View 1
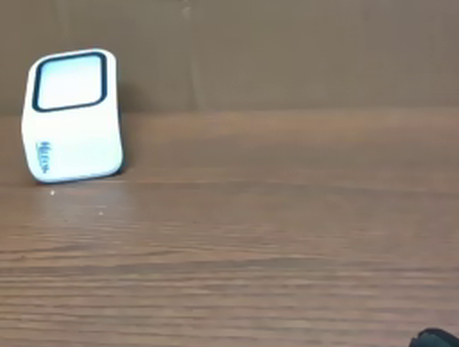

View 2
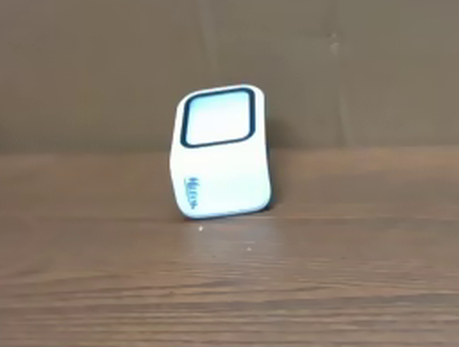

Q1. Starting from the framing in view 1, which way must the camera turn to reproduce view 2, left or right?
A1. left

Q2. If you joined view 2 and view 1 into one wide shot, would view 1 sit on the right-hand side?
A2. yes

